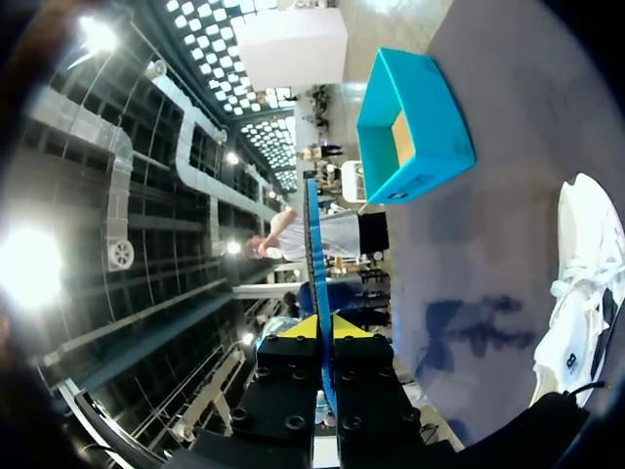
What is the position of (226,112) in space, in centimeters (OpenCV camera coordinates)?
(-382.2, -486.0, 605.6)

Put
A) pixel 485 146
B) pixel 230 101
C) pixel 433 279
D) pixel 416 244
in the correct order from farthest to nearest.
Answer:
1. pixel 230 101
2. pixel 416 244
3. pixel 433 279
4. pixel 485 146

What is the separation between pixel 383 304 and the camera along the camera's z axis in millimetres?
3229

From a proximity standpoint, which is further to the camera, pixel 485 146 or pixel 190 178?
pixel 190 178

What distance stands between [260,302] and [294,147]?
19.773 feet

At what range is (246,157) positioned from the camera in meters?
7.40

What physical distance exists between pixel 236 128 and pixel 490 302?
871.2 cm

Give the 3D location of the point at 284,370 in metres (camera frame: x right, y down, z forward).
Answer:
(-0.015, 0.048, 0.063)

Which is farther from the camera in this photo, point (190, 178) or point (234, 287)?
point (234, 287)

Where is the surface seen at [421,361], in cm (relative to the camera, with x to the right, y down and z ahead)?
(32.0, 40.6, 55.1)

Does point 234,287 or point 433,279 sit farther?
point 234,287

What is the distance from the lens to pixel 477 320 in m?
0.31

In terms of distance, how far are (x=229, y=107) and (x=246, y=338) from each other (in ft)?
28.42

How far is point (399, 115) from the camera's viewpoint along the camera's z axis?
1.840 ft

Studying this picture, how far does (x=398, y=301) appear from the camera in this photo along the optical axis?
794 mm

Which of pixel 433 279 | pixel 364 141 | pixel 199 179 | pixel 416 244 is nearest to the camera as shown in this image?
pixel 433 279

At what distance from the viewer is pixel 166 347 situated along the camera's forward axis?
317.9cm

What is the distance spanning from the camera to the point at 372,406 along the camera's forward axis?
48 millimetres

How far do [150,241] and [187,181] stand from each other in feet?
6.71

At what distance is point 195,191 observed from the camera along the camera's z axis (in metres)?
5.16

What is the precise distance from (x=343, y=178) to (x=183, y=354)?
5.51 m

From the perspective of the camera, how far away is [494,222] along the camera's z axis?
26.4 centimetres

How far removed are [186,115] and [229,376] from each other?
8.39 metres
